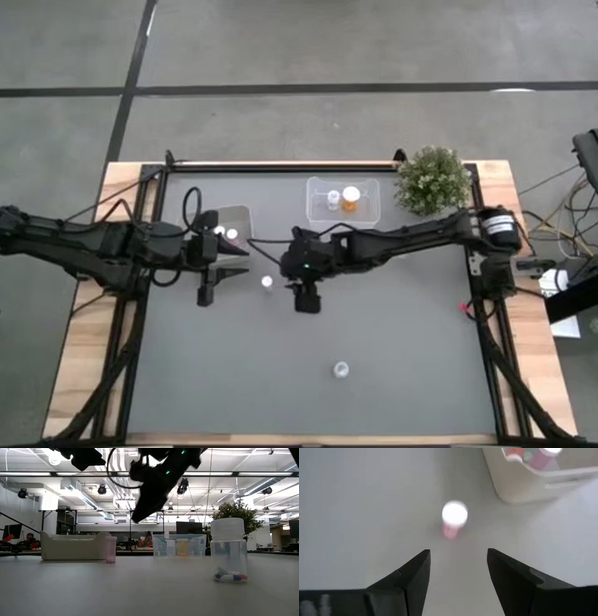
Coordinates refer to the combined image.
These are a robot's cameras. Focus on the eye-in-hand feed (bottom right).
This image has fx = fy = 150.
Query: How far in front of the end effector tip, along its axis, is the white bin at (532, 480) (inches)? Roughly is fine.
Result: ~3 in
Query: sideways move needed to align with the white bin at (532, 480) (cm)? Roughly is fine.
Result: right: 8 cm
